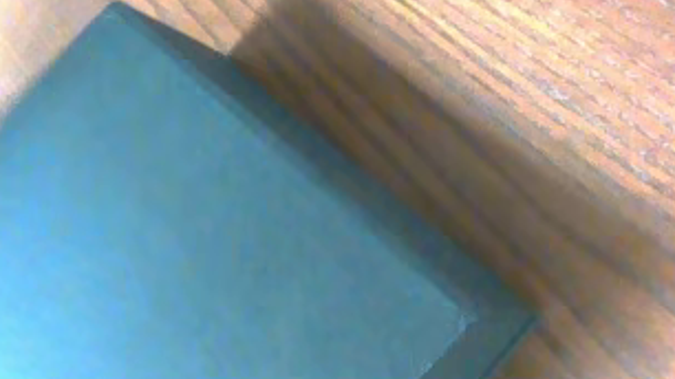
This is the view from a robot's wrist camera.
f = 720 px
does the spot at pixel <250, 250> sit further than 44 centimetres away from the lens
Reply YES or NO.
NO
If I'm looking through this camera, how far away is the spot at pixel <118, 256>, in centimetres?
26.7 centimetres
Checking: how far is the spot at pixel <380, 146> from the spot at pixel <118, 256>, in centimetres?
12.4 centimetres
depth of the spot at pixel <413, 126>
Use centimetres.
31.5 centimetres
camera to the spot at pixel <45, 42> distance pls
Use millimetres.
440 millimetres
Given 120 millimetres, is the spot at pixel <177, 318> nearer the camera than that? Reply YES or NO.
NO
